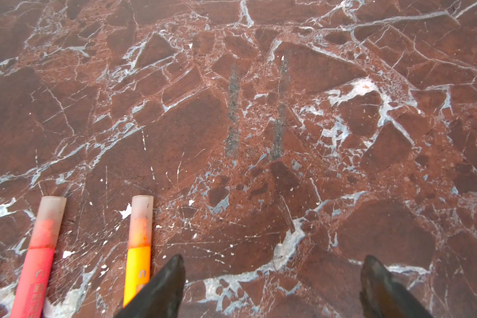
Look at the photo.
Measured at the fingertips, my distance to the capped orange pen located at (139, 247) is twelve centimetres.
